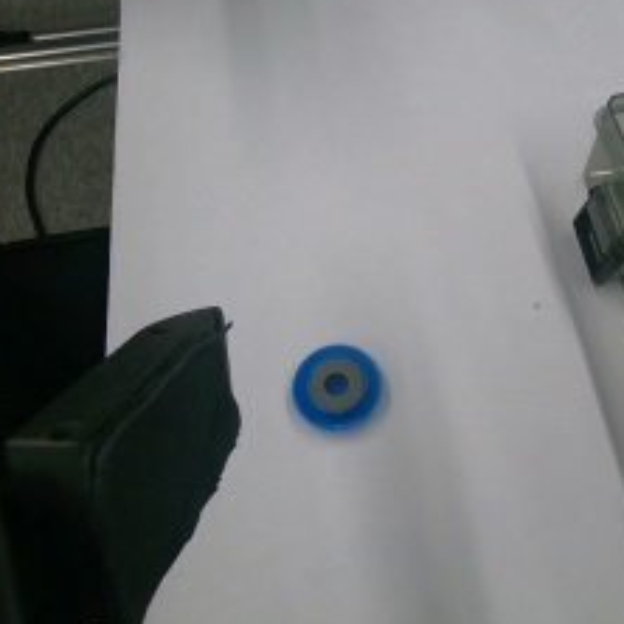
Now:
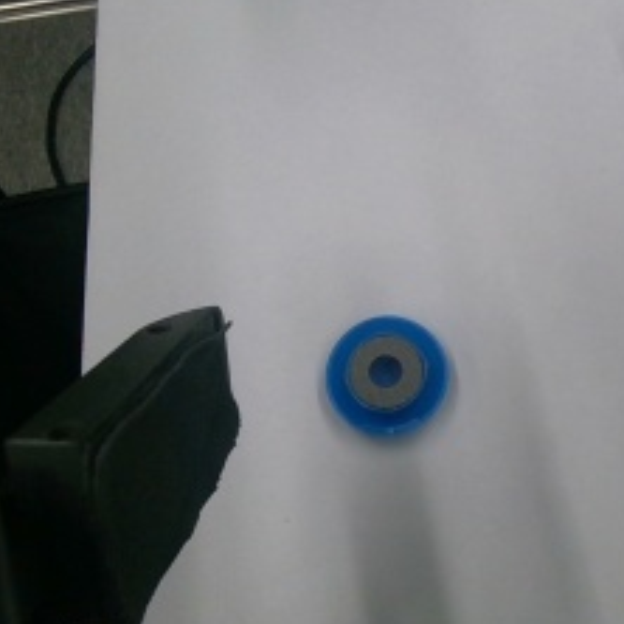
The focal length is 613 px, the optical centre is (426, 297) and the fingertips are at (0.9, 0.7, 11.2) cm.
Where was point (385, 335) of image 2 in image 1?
[337, 358]
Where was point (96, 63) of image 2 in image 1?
[111, 122]
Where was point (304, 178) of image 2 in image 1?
[278, 234]
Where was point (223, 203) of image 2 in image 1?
[216, 253]
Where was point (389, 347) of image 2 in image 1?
[339, 366]
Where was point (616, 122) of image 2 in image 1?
[513, 200]
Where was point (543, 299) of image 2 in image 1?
[455, 333]
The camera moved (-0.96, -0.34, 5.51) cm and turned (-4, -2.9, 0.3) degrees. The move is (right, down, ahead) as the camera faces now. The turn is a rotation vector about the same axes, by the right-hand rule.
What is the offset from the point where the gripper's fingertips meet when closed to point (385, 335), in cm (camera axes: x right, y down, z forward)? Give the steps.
Same point in image 1: (337, 358)
Lens distortion: small
Without the rotation = (337, 358) rotated by (4, 2.9, -0.3) degrees = (369, 315)
Shift in y = 315 - 335 = -20 px
Pixels from centre = 315 - 297 = 18 px
Depth = (focal length · move down - pixels from centre · move ahead) / shift = (613 · (-0.34) - 18 · 5.51) / (-20) = (-208.42 - 99.18) / (-20) = -307.6 / (-20) = 15.4 cm
Right of the camera = (x - centre x) · depth / focal length = (385 - 426) · 15.4 / 613 = -1.0 cm
Down from the camera = (y - centre y) · depth / focal length = (335 - 297) · 15.4 / 613 = 1.0 cm
From the fingertips = (right, down, depth) - fingertips = (-1.0, 1.0, 15.4) - (0.9, 0.7, 11.2) = (-1.9, 0.3, 4.2) cm
Between the fingers? no
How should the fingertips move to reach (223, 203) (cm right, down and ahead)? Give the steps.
Same point in image 1: (216, 253)
Lens distortion: small, but there's too little parallax to triangulate reliably
Estimated depth ≈ 17.2 cm
Right of the camera = (x - centre x) · depth / focal length = (223 - 426) · 17.2 / 613 = -5.7 cm
Down from the camera = (y - centre y) · depth / focal length = (203 - 297) · 17.2 / 613 = -2.6 cm
From the fingertips = (right, down, depth) - fingertips = (-5.7, -2.6, 17.2) - (0.9, 0.7, 11.2) = (-6.6, -3.3, 6.0) cm
Between the fingers? no
